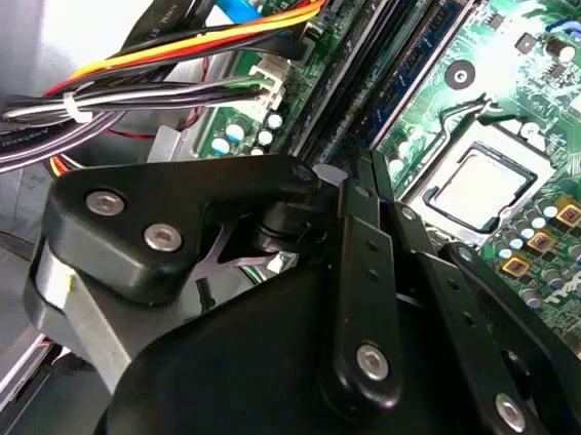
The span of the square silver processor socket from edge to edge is 5.5 centimetres.
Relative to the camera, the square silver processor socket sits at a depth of 18.2 centimetres.
